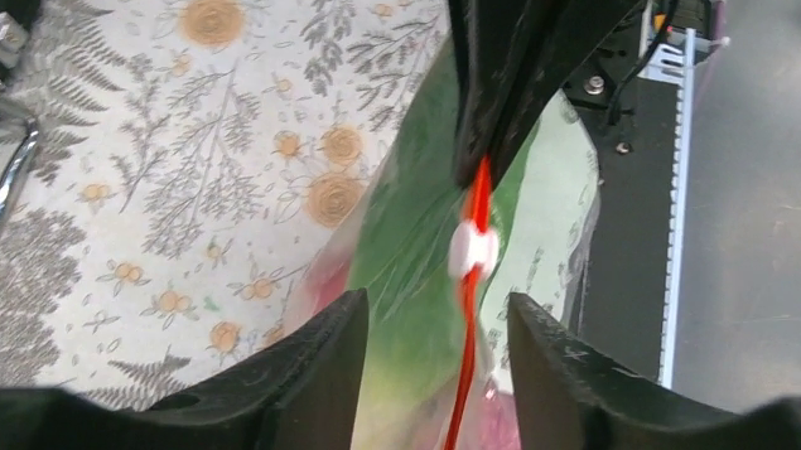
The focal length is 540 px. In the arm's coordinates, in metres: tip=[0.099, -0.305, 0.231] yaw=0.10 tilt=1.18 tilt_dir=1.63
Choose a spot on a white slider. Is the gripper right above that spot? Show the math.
White slider: at (474, 246)
Where the gripper would land: (430, 313)
Offset right in the picture ≈ 0.009 m
Offset up in the picture ≈ 0.013 m
Picture right, in the arm's axes = (cos(yaw), sin(yaw)) = (cos(0.10), sin(0.10)) = (0.995, 0.100)
Picture up, in the arm's axes = (-sin(yaw), cos(yaw)) = (-0.100, 0.995)
Move = offset right × picture right + offset up × picture up = 0.009 × (0.995, 0.100) + 0.013 × (-0.100, 0.995) = (0.008, 0.014) m
Goal = tip + move = (0.099, -0.305) + (0.008, 0.014) = (0.107, -0.291) m
Length of the move = √(0.008² + 0.014²) = 0.016 m
Lined up (within 0.02 m)? 0.016 < 0.02, so yes
